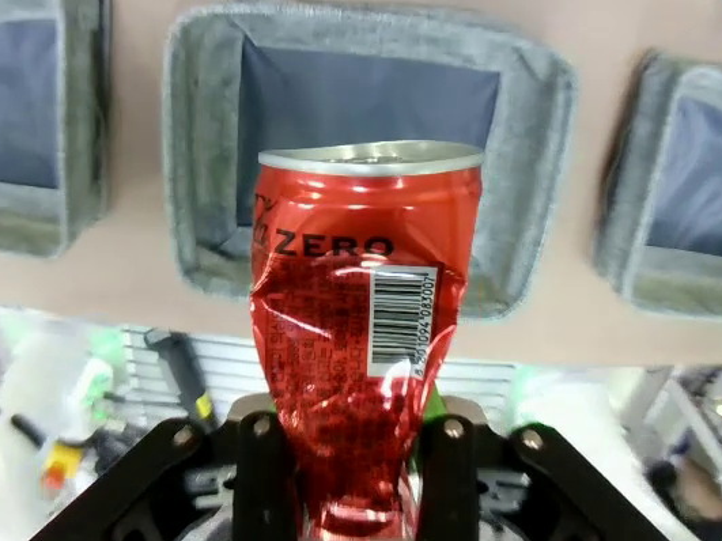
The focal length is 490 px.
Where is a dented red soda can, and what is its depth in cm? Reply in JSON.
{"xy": [363, 226], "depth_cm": 9.1}
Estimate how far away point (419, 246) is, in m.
0.092
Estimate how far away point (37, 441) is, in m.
0.526
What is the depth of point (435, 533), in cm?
7.6
